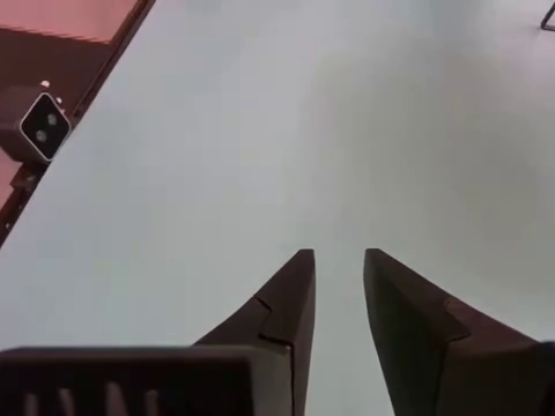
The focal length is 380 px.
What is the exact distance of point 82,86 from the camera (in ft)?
1.289

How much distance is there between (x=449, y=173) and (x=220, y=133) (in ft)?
0.722

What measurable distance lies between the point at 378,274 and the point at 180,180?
0.269 m

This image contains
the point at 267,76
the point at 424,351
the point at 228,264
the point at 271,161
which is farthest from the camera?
the point at 267,76

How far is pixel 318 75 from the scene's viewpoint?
411 mm

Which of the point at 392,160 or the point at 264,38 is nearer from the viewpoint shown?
the point at 392,160

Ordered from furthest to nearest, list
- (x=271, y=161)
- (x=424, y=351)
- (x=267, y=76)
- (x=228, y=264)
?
(x=267, y=76)
(x=271, y=161)
(x=228, y=264)
(x=424, y=351)

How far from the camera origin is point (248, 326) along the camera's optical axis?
65mm

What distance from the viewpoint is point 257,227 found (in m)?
0.309

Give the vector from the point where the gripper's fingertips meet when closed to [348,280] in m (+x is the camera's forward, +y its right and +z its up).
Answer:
(0.176, 0.033, -0.037)

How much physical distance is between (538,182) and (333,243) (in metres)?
0.215

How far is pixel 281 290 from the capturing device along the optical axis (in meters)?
0.079

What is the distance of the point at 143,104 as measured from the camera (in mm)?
381

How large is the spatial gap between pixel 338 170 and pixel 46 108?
247 mm

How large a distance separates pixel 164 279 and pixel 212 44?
0.925 ft

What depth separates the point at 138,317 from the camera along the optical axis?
26.8 centimetres

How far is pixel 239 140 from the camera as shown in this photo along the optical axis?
360mm

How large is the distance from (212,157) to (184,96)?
0.086m

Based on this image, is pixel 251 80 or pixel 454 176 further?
pixel 251 80

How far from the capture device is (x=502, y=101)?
1.304ft

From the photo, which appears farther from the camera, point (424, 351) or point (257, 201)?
point (257, 201)

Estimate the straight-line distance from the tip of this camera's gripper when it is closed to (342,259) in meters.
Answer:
0.190

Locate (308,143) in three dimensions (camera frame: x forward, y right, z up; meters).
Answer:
(0.359, 0.030, 0.061)

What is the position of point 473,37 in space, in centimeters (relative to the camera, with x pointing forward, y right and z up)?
(45.6, 25.1, 21.9)

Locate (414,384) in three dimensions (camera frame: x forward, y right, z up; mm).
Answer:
(71, 27, -35)

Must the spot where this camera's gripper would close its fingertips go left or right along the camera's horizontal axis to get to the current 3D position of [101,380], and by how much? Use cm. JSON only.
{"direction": "left", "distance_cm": 3.8}

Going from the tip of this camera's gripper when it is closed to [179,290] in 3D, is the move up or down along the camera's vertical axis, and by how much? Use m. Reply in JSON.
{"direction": "down", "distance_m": 0.041}
